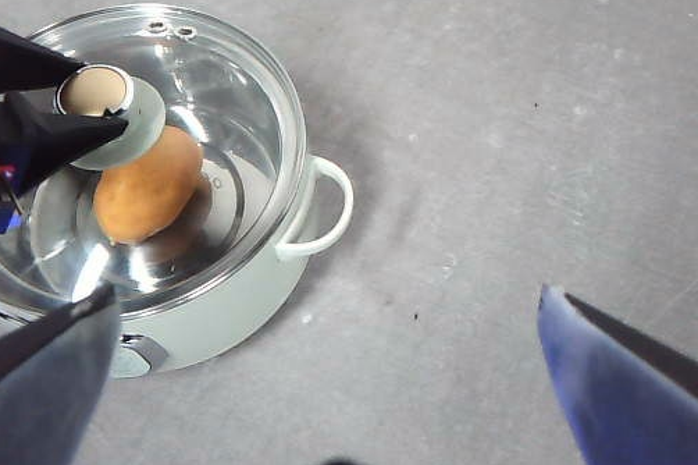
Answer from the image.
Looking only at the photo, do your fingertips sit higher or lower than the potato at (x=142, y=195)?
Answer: lower
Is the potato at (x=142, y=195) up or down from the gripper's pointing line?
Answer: down
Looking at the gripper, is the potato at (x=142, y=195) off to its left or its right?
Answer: left
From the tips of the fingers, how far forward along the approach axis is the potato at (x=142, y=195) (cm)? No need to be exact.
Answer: 28
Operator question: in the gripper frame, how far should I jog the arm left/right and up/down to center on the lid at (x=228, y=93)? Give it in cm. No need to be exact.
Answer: left by 8, down by 4
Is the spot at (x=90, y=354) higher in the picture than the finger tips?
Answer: no
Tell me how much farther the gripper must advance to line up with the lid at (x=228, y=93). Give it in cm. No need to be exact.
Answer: 35
